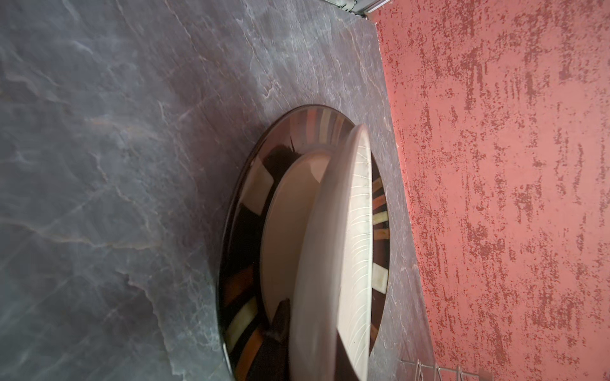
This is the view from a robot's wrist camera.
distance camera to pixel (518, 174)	13.1 inches.
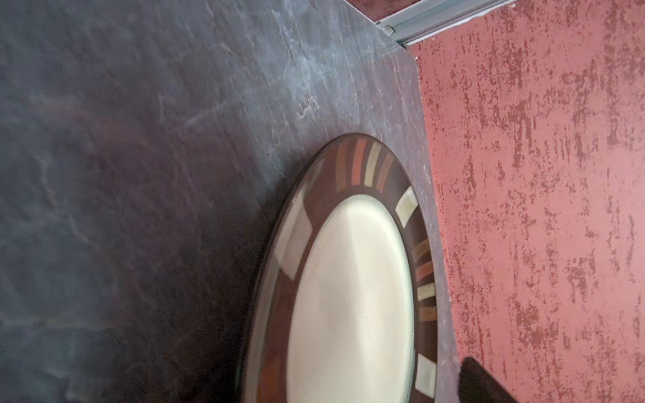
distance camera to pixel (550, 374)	15.0 inches.
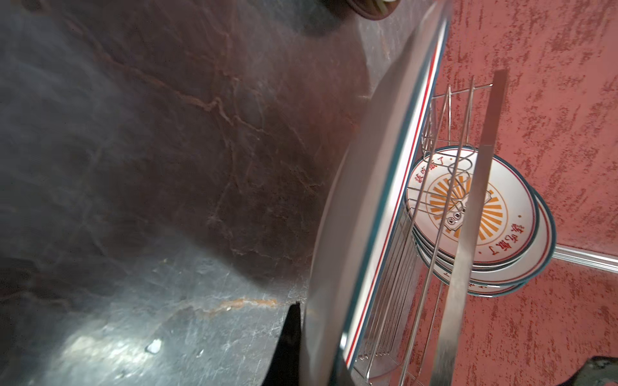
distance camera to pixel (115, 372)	3.5 inches.
